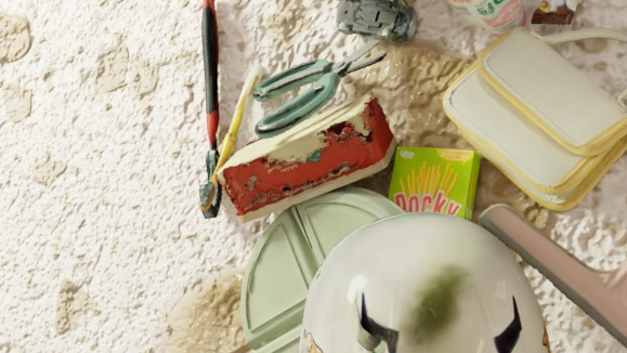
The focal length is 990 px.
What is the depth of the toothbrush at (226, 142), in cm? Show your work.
Edge pixels: (251, 71), (207, 218)
Actual size across the line of sight ≈ 16.1 cm
Apparent size = sqrt((251 - 207)^2 + (218 - 71)^2) = 153 px
Distance = focal length * actual size / apparent size = 990 * 16.1 / 153 = 104.2 cm
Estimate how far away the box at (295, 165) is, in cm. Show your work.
Edge pixels: (225, 195), (390, 126)
Actual size across the line of sight ≈ 17.7 cm
Apparent size = sqrt((390 - 225)^2 + (195 - 126)^2) = 179 px
Distance = focal length * actual size / apparent size = 990 * 17.7 / 179 = 97.9 cm
